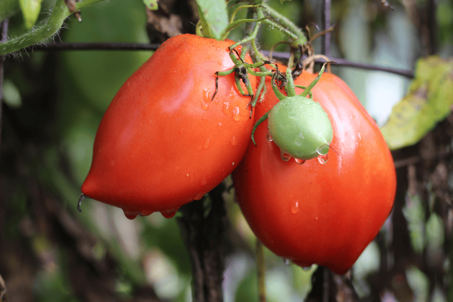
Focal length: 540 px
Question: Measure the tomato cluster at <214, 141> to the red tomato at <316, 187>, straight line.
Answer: approximately 0.046 m

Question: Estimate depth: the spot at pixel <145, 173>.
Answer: approximately 0.204 m

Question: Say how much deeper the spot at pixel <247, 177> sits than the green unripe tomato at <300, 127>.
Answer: approximately 0.030 m

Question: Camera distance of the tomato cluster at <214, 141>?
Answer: approximately 0.205 m

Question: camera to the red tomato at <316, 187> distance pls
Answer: approximately 0.217 m

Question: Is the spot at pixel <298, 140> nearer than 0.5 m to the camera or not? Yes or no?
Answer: yes

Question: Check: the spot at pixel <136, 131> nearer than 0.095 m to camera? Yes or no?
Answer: no

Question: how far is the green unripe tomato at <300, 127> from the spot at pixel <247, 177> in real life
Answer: approximately 0.040 m

